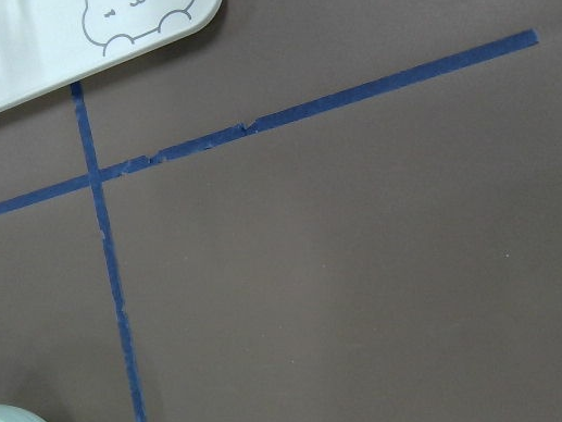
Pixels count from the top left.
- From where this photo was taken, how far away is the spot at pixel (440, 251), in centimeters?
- It's 31.3 cm away.
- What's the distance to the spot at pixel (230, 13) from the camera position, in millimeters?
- Depth: 364 mm.
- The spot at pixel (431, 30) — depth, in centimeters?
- 31.8 cm or so.
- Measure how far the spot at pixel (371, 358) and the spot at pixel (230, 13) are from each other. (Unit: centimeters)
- Best guess: 25.9 cm.
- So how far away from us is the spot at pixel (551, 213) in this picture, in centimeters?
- About 29.2 cm.
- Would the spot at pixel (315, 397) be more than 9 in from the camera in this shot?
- Yes.
